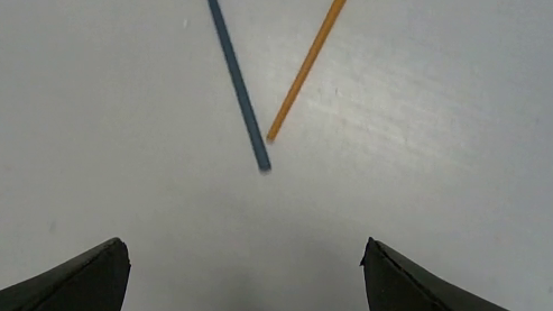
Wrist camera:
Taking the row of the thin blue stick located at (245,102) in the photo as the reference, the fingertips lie below it.
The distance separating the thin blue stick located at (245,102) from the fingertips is 13.1cm.
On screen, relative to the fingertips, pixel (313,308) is lower.
